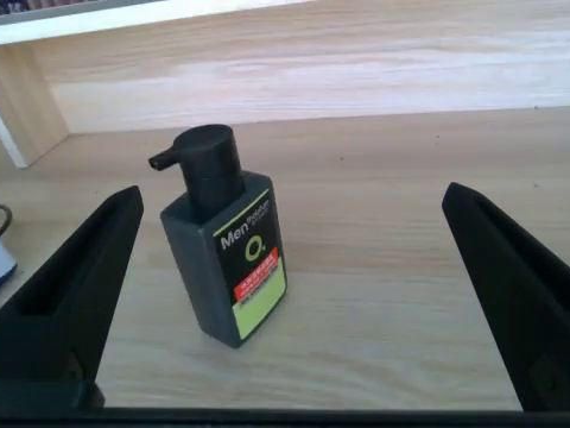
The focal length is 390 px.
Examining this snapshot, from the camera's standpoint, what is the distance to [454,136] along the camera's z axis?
1.519ft

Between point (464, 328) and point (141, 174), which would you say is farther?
point (141, 174)

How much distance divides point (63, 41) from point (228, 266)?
49.8 cm

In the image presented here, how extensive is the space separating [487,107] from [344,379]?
426mm

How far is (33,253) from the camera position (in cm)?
37.2

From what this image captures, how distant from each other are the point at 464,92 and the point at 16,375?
1.798ft

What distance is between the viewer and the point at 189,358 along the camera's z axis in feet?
0.835

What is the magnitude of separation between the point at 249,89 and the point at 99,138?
256mm

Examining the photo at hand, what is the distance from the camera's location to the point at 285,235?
350mm

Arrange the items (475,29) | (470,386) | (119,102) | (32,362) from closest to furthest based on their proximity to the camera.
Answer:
(32,362) → (470,386) → (475,29) → (119,102)

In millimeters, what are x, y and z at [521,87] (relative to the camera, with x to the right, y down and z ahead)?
(290, -155, 486)

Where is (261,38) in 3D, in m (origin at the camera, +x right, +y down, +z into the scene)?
(-0.030, -0.222, 0.489)

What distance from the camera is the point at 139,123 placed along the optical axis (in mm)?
598

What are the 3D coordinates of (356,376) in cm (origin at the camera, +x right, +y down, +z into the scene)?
(4.3, 9.7, 23.4)

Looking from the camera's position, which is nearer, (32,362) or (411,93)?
(32,362)

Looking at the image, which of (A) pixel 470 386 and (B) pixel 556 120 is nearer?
(A) pixel 470 386

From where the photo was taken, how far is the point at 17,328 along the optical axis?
69mm

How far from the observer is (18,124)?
54.5 centimetres

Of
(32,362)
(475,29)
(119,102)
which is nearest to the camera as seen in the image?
(32,362)

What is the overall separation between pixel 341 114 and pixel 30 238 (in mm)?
412

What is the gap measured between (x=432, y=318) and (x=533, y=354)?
19.0 cm

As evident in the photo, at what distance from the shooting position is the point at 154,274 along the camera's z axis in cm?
31.7

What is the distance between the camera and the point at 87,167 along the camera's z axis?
1.698 feet
